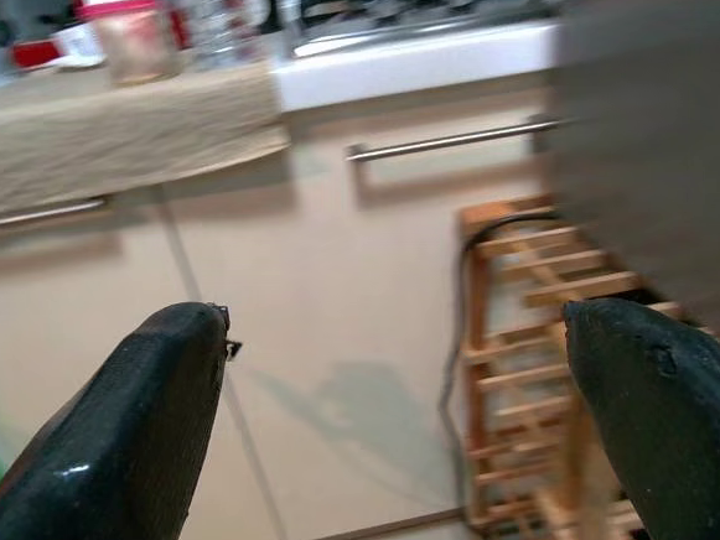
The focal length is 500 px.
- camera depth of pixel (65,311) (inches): 20.5
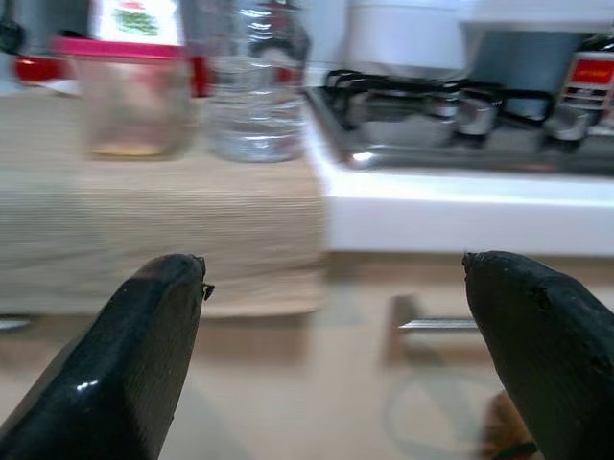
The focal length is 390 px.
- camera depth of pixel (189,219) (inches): 7.6
